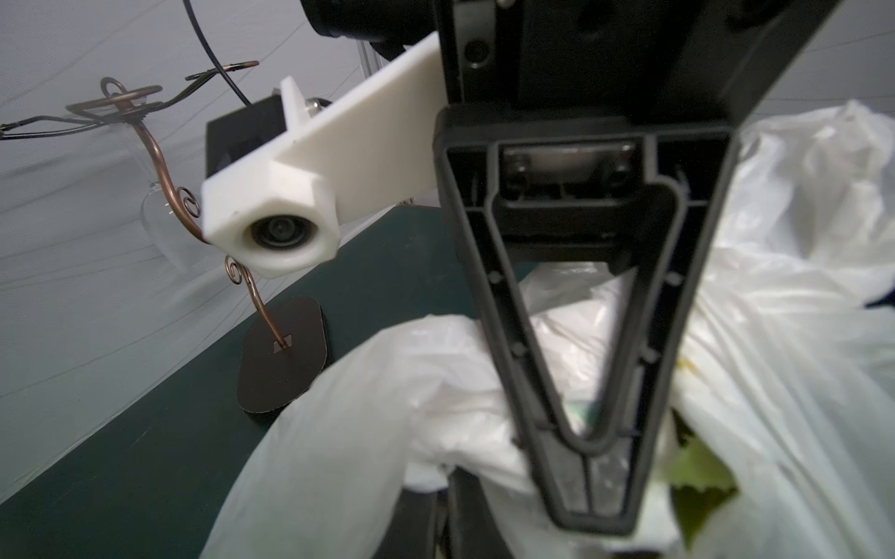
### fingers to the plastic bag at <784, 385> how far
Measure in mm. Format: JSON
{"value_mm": 80}

